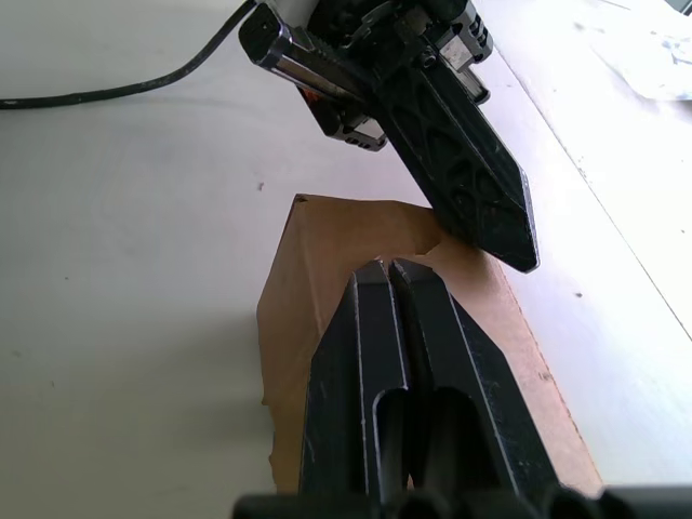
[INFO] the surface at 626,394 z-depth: 19.2 cm
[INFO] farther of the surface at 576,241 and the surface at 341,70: The surface at 576,241
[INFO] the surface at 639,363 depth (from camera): 20.5 cm
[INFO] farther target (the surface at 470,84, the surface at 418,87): The surface at 470,84
